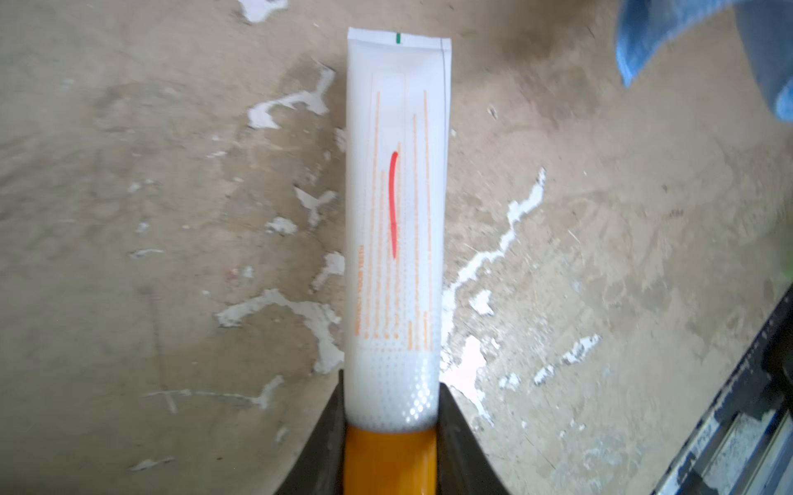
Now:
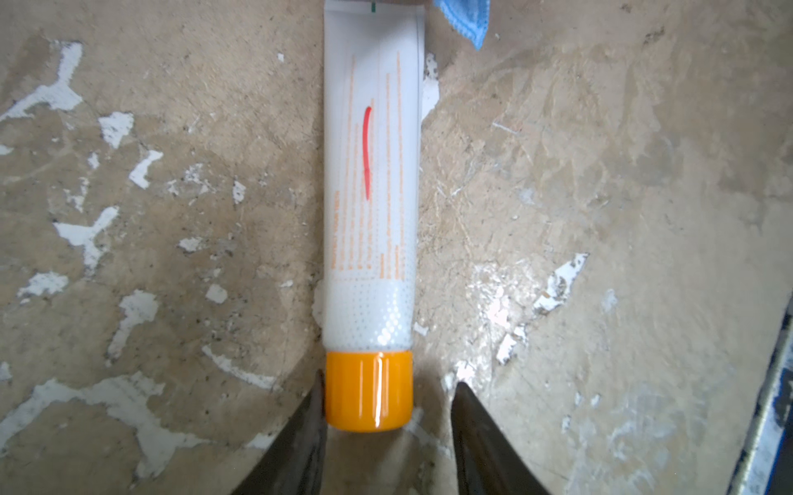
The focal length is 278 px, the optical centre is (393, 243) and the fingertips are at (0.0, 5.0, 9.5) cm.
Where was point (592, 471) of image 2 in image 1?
[569, 469]
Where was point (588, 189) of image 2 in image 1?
[611, 296]
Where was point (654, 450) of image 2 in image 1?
[606, 470]
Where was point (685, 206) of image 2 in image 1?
[664, 330]
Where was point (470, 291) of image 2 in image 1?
[529, 332]
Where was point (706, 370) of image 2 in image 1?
[647, 434]
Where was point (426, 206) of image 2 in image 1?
[517, 268]
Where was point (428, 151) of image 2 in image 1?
[526, 233]
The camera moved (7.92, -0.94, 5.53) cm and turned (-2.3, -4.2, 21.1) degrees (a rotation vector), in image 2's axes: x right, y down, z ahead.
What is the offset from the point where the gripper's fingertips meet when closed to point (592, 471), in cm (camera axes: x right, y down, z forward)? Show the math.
Match in image 1: (569, 469)
Lens distortion: small
Without the rotation = (569, 469) rotated by (2.3, 4.2, -21.1) degrees = (665, 380)
Parallax in y = 380 - 471 = -91 px
Pixels from centre = 380 - 243 = 137 px
Depth = (focal length * move down - pixels from centre * move ahead) / parallax = (278 * (-0.94) - 137 * 5.53) / (-91) = (-261.32 - 757.61) / (-91) = -1018.93 / (-91) = 11.2 cm
Right of the camera: about 8.0 cm
Down from the camera: about 8.6 cm
From the fingertips = (right, down, depth) - fingertips = (8.0, 8.6, 11.2) - (0.0, 5.0, 9.5) = (8.0, 3.6, 1.7) cm
Between the fingers? no
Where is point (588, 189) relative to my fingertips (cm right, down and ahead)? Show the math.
Match in image 1: (611, 296)
Lens distortion: small
Without the rotation = (611, 296) rotated by (2.3, 4.2, -21.1) degrees = (648, 197)
Parallax in x = 648 - 588 = 60 px
Pixels from centre = 648 - 393 = 255 px
Depth = (focal length * move right - pixels from centre * move ahead) / parallax = (278 * 7.92 - 255 * 5.53) / 60 = (2201.76 - 1410.15) / 60 = 791.61 / 60 = 13.2 cm
Right of the camera: about 9.3 cm
Down from the camera: about -2.4 cm
From the fingertips = (right, down, depth) - fingertips = (9.3, -2.4, 13.2) - (0.0, 5.0, 9.5) = (9.3, -7.4, 3.7) cm
Between the fingers? no
